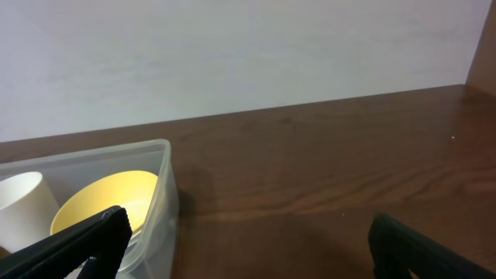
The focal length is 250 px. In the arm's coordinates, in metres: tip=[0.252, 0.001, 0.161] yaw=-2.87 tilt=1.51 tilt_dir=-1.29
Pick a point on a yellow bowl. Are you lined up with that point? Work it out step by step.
Yellow bowl: at (125, 189)
Spot straight below the gripper: below the picture
Offset right in the picture ~ -0.178 m
Offset up in the picture ~ 0.185 m
Picture right, in the arm's axes = (cos(yaw), sin(yaw)) = (cos(-2.87), sin(-2.87)) = (-0.963, -0.268)
Picture up, in the arm's axes = (-sin(yaw), cos(yaw)) = (0.268, -0.963)
Move = offset right * picture right + offset up * picture up = -0.178 * (-0.963, -0.268) + 0.185 * (0.268, -0.963) = (0.221, -0.130) m
Target = tip + move = (0.252, 0.001) + (0.221, -0.130) = (0.473, -0.129) m
Distance to move = sqrt(0.221**2 + (-0.130)**2) = 0.256 m
Lined up (within 0.02 m)? 0.256 >= 0.02, so no
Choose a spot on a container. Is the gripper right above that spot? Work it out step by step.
Container: at (71, 170)
Spot straight below the gripper: below the picture
Offset right in the picture ~ -0.244 m
Offset up in the picture ~ 0.198 m
Picture right, in the arm's axes = (cos(yaw), sin(yaw)) = (cos(-2.87), sin(-2.87)) = (-0.963, -0.268)
Picture up, in the arm's axes = (-sin(yaw), cos(yaw)) = (0.268, -0.963)
Move = offset right * picture right + offset up * picture up = -0.244 * (-0.963, -0.268) + 0.198 * (0.268, -0.963) = (0.288, -0.125) m
Target = tip + move = (0.252, 0.001) + (0.288, -0.125) = (0.540, -0.124) m
Distance to move = sqrt(0.288**2 + (-0.125)**2) = 0.314 m
Lined up (within 0.02 m)? 0.314 >= 0.02, so no
